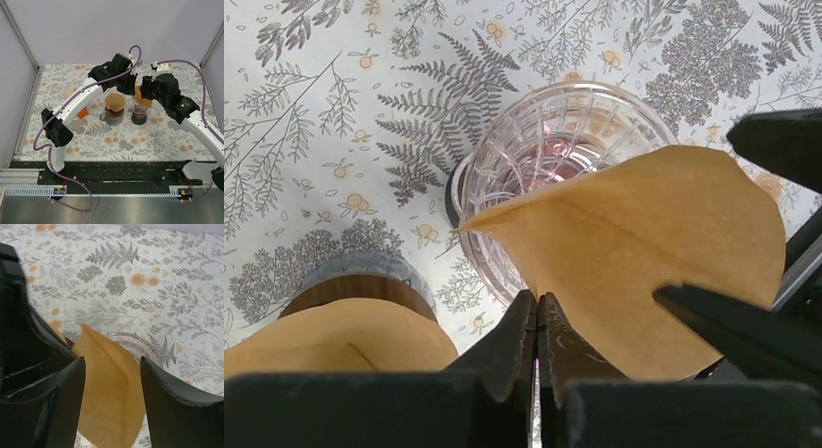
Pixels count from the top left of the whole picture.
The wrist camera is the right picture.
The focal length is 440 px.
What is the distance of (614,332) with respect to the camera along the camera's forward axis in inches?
6.45

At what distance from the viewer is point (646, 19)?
0.413m

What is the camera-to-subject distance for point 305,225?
13.86 inches

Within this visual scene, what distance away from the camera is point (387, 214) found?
367 mm

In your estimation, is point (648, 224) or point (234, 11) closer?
point (648, 224)

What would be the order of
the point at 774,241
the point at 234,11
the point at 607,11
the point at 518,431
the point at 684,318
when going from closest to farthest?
the point at 518,431, the point at 684,318, the point at 774,241, the point at 234,11, the point at 607,11

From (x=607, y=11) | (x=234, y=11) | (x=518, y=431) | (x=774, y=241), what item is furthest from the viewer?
(x=607, y=11)

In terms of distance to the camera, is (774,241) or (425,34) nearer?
(774,241)

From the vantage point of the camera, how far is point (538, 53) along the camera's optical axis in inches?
15.33

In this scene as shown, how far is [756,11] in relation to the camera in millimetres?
443

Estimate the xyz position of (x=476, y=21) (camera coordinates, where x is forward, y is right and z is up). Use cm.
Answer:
(37.4, -3.8, 16.8)

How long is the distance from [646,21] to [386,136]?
25.8 cm

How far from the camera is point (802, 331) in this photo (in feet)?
0.278

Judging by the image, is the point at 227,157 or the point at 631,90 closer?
the point at 227,157

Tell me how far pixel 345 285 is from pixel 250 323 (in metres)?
0.144

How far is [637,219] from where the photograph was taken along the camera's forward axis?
0.163 metres

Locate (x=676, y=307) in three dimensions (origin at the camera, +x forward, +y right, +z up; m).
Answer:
(0.105, 0.037, -0.020)

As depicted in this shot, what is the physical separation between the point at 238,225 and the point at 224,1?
160mm

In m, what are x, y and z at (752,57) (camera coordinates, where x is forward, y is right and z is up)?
(0.446, 0.236, 0.170)

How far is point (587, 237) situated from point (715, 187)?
0.049 meters

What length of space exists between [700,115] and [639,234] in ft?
1.049

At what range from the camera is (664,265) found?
0.166 m

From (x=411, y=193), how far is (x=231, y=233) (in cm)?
13.5
